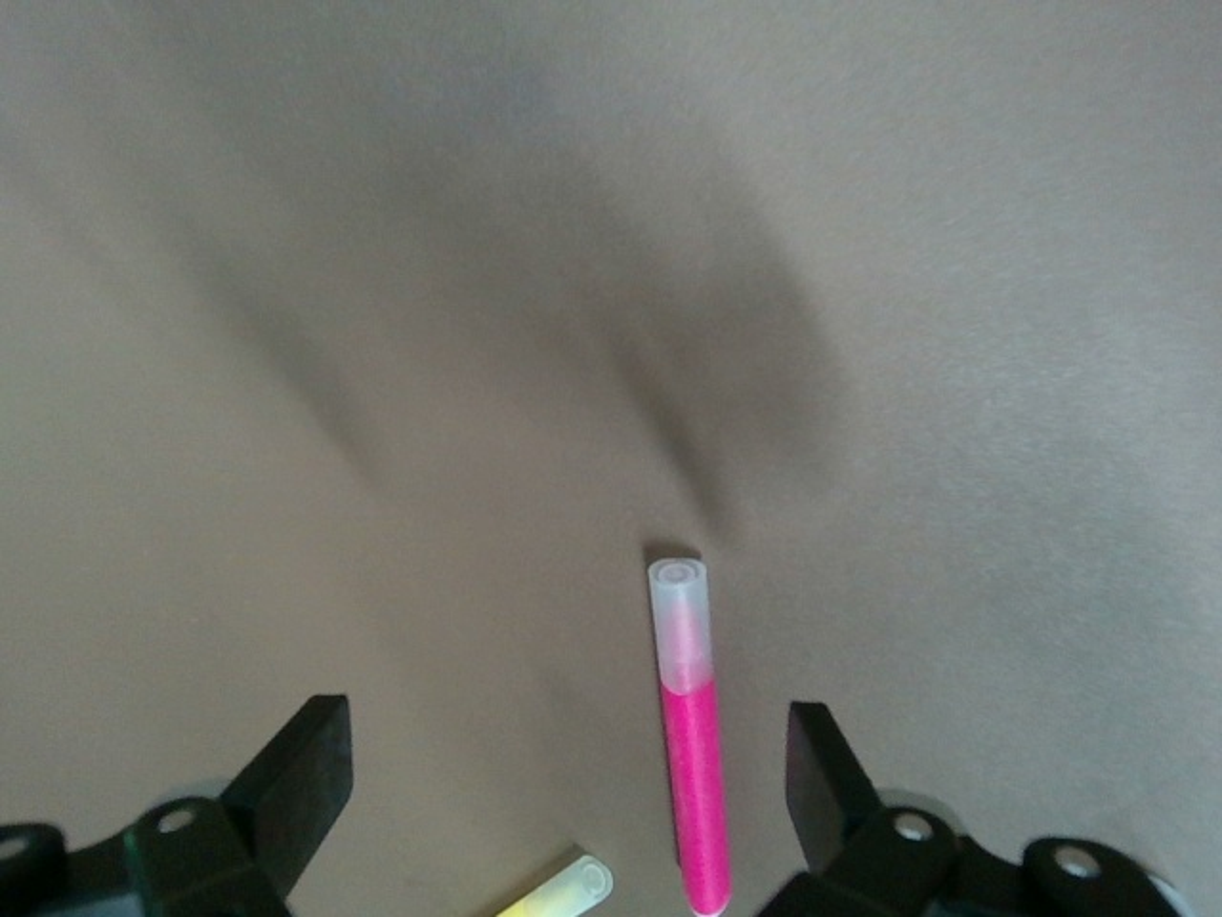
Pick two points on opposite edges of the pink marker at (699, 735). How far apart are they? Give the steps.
Actual span: about 1.6 cm
Edges: (665, 739), (719, 734)
Span in the image = sqrt((719 - 665)^2 + (739 - 734)^2) = 54 px
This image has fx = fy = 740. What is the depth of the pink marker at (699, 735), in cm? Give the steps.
Distance from the camera = focal length * actual span / span in the image = 740 * 1.6 / 54 = 21.9 cm
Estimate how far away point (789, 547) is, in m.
0.195
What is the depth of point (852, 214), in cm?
15.8
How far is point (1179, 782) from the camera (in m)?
0.197
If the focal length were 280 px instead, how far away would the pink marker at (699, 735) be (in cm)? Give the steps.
Distance from the camera = focal length * actual span / span in the image = 280 * 1.6 / 54 = 8.3 cm
